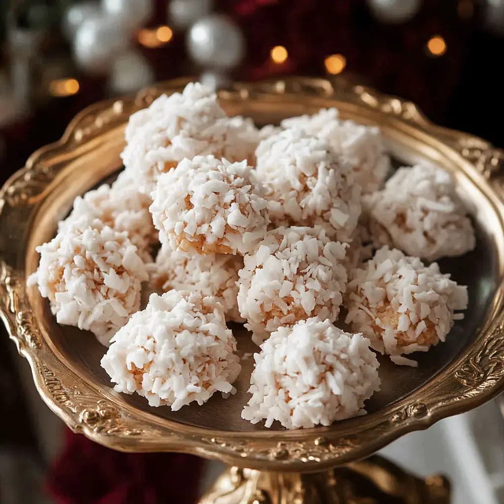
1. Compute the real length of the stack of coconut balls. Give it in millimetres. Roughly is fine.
140
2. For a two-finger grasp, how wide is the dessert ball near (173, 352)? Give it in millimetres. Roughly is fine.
41
